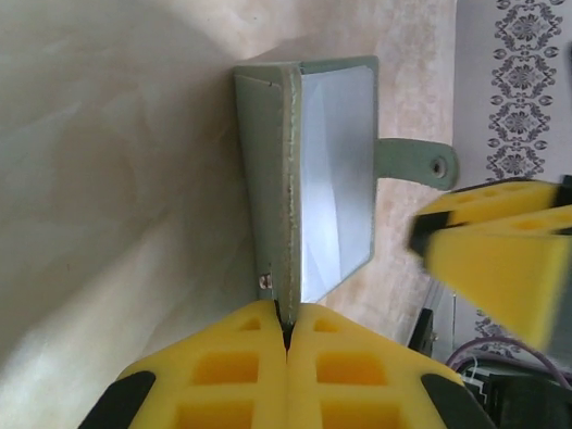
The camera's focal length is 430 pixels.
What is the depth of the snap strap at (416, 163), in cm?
21.0
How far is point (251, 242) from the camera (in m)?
0.155
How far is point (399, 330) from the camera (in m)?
0.380
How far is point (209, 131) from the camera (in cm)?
13.0
